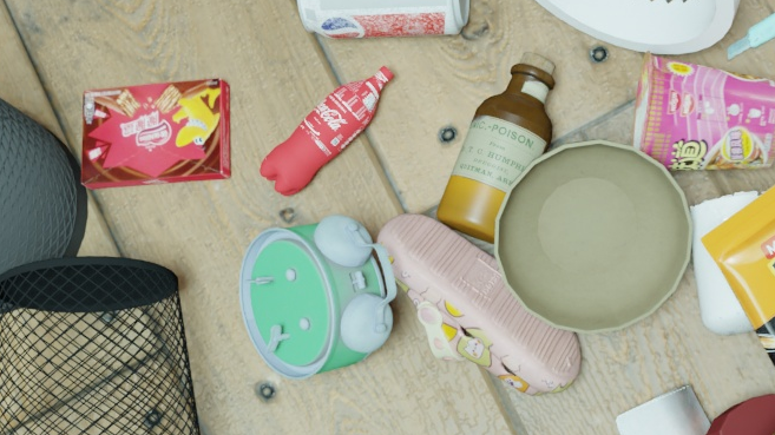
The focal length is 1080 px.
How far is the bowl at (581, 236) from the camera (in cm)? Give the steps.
Edges: (495, 236), (692, 236)
Actual size ~ 15.5 cm
Size in the image = 692 - 495 = 197 px
Depth = focal length * actual size / size in the image = 1080 * 15.5 / 197 = 85.0 cm
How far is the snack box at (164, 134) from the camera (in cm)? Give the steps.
Edges: (81, 139), (230, 127)
Actual size ~ 13.4 cm
Size in the image = sqrt((230 - 81)**2 + (139 - 127)**2) = 149 px
Depth = focal length * actual size / size in the image = 1080 * 13.4 / 149 = 97.1 cm
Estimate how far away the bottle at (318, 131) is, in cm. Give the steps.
Edges: (273, 181), (390, 70)
Actual size ~ 13.9 cm
Size in the image = sqrt((390 - 273)**2 + (181 - 70)**2) = 161 px
Depth = focal length * actual size / size in the image = 1080 * 13.9 / 161 = 93.2 cm
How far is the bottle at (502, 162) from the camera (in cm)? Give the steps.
Edges: (550, 61), (454, 230)
Actual size ~ 16.1 cm
Size in the image = sqrt((550 - 454)**2 + (230 - 61)**2) = 194 px
Depth = focal length * actual size / size in the image = 1080 * 16.1 / 194 = 89.6 cm
